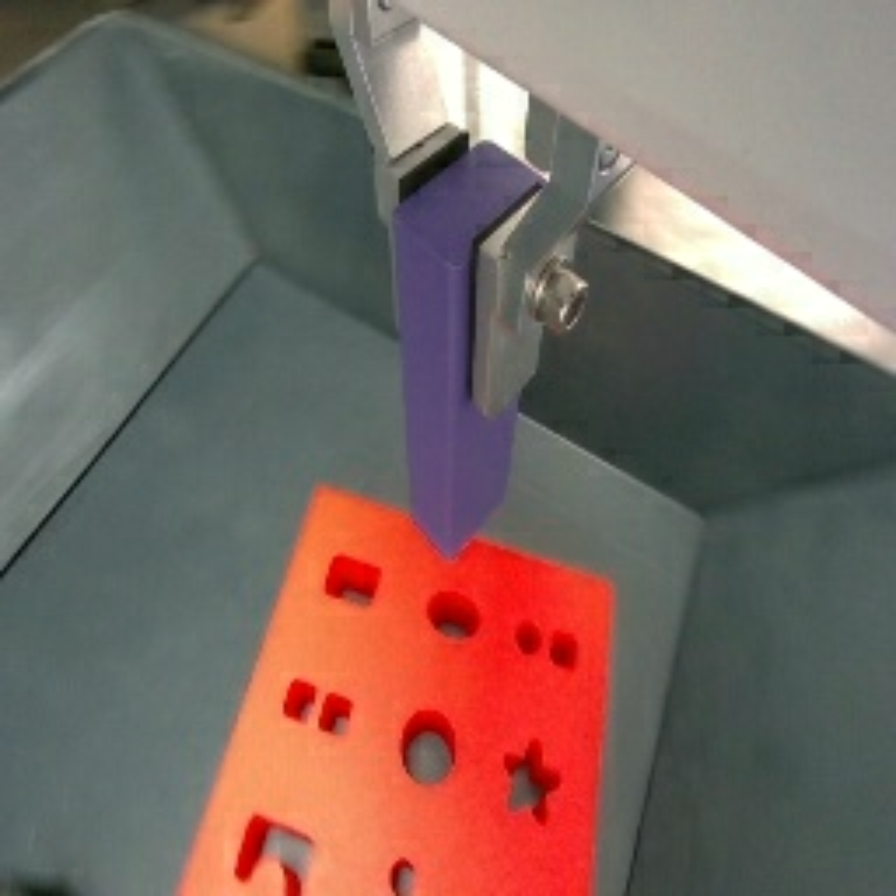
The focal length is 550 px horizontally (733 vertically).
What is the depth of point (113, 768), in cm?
37.9
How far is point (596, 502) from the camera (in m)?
0.48
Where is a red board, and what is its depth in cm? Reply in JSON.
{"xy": [379, 645], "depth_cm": 37.2}
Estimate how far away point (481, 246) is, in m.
0.13
